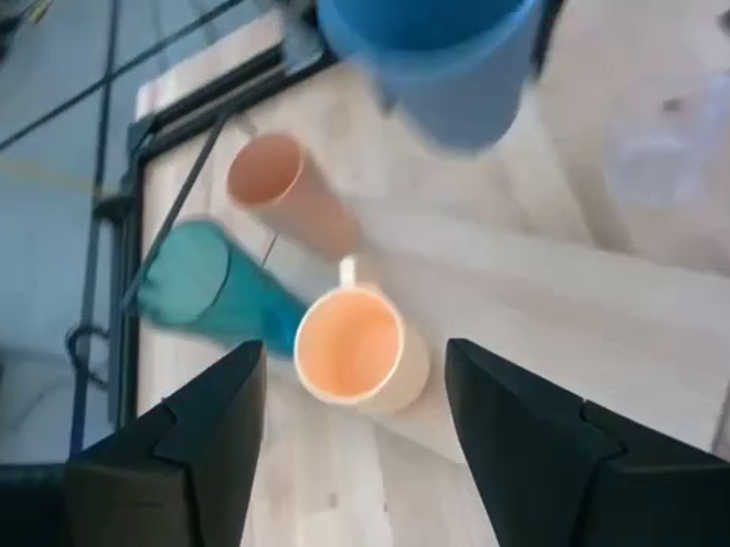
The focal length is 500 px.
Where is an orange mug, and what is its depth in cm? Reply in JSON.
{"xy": [287, 212], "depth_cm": 39.6}
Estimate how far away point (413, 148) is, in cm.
54.9
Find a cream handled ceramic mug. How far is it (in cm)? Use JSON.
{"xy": [361, 351], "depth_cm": 41.3}
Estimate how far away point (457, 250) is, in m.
0.433
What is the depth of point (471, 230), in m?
0.434
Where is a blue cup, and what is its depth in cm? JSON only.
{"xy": [464, 101], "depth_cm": 19.9}
